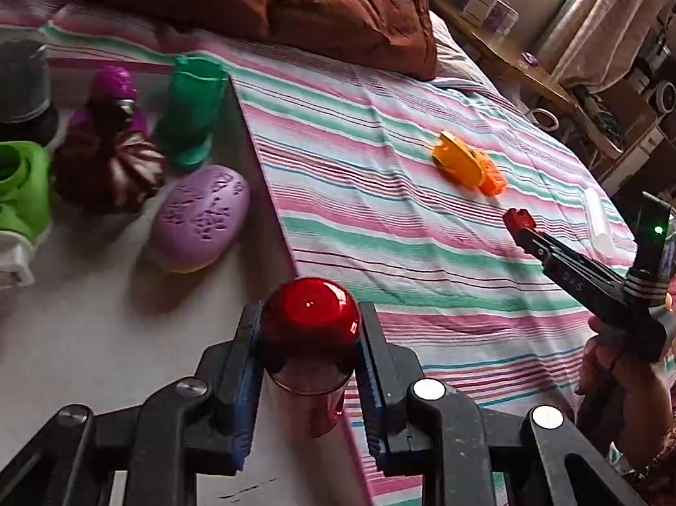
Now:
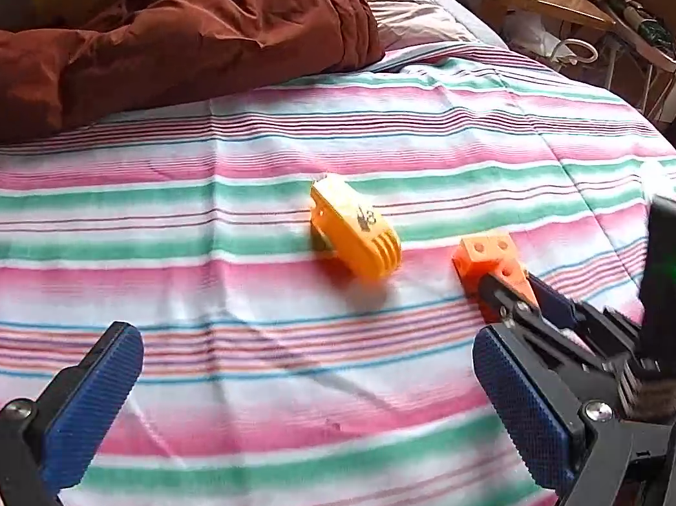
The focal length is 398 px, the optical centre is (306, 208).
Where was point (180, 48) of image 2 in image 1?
[352, 24]
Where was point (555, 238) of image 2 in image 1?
[536, 203]
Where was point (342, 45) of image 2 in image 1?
[422, 62]
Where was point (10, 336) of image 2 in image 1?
[272, 146]
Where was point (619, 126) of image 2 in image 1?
[571, 167]
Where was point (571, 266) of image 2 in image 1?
[544, 219]
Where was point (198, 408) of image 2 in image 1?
[400, 213]
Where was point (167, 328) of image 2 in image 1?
[371, 170]
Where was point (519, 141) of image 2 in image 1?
[515, 151]
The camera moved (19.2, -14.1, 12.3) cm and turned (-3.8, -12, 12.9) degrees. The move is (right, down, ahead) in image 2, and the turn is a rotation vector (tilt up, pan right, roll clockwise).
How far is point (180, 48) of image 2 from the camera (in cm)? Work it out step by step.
Match in image 1: (352, 24)
Lens distortion: too large to triangulate
Depth by eye ≈ 29.2 cm
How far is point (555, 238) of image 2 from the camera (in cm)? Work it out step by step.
Match in image 1: (536, 203)
Lens distortion: too large to triangulate
Depth by eye ≈ 27.5 cm
